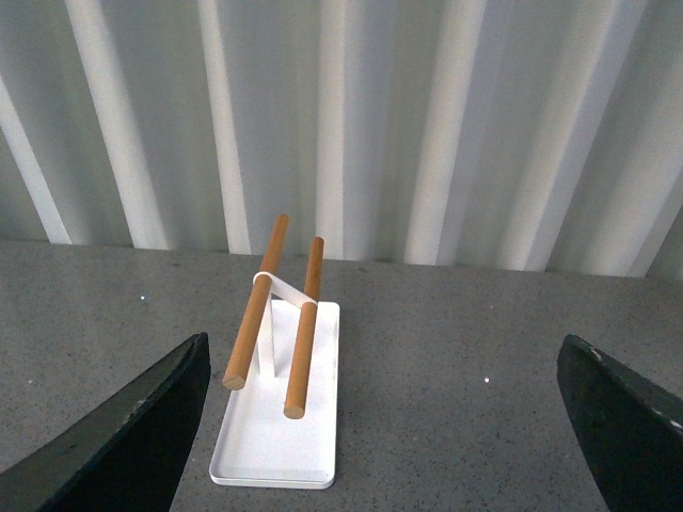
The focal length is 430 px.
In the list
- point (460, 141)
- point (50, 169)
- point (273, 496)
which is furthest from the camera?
point (50, 169)

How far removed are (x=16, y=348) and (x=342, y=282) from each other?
0.406 metres

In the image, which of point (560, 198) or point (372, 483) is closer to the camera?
point (372, 483)

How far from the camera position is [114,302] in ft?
1.849

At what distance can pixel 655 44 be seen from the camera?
508 millimetres

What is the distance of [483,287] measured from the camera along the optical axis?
636mm

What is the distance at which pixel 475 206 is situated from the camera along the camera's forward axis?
25.41 inches

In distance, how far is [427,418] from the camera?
423 mm

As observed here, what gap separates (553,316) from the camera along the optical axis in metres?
0.580

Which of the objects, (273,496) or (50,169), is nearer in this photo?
(273,496)

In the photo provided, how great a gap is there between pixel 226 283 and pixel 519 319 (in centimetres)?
40.8

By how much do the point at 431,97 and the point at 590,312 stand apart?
14.56 inches

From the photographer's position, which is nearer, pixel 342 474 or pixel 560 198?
pixel 342 474

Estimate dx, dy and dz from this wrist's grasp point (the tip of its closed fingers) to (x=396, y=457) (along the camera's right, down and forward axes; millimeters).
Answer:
(41, 156, 283)

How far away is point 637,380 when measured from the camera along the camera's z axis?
0.081m

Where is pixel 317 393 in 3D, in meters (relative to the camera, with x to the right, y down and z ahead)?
(-0.025, 0.136, 0.443)

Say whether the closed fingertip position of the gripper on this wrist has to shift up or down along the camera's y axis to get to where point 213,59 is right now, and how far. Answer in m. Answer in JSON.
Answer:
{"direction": "up", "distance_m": 0.265}

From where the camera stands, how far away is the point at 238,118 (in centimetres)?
55.1

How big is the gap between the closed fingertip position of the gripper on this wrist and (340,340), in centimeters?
42.3

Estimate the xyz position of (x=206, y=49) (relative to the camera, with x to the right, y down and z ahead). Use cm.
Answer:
(-16.2, -25.5, 50.8)

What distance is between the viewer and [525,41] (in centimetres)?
51.5

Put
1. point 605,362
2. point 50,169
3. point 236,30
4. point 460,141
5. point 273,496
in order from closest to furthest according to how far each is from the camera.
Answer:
point 605,362
point 273,496
point 236,30
point 460,141
point 50,169

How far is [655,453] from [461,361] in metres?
0.441

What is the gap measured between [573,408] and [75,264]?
0.713 meters

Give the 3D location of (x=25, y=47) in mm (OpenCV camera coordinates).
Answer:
(-397, -270, 531)

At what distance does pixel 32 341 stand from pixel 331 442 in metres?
0.371

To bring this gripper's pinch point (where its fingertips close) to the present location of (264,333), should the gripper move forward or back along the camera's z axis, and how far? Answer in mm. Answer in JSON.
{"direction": "forward", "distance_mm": 314}
